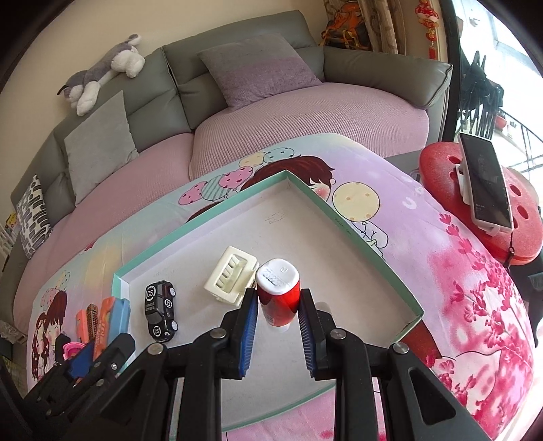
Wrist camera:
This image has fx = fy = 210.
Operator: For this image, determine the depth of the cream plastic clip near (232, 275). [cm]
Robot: 19.5 centimeters from the camera.
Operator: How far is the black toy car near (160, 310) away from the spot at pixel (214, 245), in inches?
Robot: Just about 4.1 inches.
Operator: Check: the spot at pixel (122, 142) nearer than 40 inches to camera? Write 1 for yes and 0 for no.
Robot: 1
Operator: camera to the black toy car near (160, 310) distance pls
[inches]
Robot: 7.3 inches.
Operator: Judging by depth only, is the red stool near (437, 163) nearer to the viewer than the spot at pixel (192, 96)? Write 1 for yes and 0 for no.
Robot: 1
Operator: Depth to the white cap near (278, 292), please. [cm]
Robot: Maybe 9.5 centimeters.
